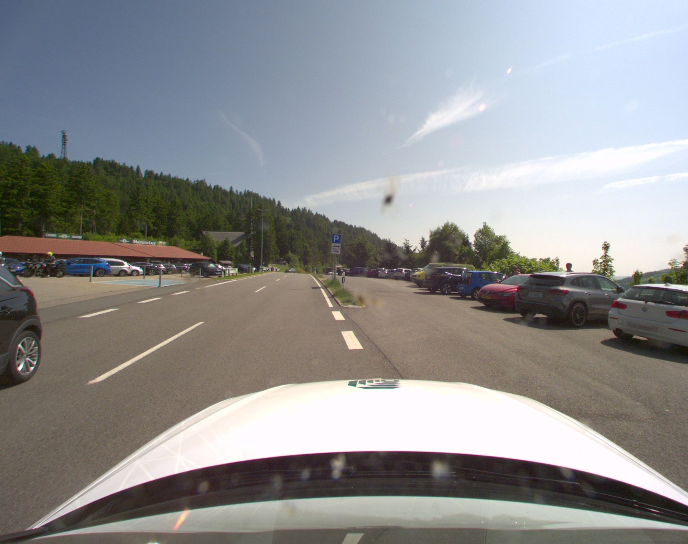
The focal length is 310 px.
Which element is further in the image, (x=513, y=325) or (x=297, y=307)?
(x=297, y=307)

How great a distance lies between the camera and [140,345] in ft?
20.0

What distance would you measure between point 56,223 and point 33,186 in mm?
9060

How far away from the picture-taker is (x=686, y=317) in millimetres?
5500

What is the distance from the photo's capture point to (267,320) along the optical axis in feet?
28.0

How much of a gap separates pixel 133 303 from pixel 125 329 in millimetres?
5300

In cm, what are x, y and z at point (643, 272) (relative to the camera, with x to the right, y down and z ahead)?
(1705, 0, 1650)

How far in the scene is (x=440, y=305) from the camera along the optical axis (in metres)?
12.2

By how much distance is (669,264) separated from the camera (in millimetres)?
13637

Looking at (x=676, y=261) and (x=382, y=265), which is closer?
(x=676, y=261)

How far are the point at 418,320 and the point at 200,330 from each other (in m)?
5.46

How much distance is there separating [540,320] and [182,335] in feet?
32.1

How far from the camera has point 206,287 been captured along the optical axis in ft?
64.7

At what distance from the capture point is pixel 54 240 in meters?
63.9

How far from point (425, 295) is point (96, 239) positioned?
87.3 meters

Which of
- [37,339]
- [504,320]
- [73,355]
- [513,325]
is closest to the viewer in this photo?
[37,339]

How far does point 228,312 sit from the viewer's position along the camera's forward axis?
32.4ft

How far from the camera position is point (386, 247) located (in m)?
64.2

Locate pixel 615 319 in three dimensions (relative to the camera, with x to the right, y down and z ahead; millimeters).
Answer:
(6159, 1053, 6670)

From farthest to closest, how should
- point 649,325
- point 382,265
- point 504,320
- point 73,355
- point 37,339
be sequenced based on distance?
point 382,265
point 504,320
point 649,325
point 73,355
point 37,339

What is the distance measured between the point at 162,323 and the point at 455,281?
1448 centimetres

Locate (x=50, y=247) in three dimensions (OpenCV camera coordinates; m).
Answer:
(-52.49, -4.54, 61.14)

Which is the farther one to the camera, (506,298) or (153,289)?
(153,289)
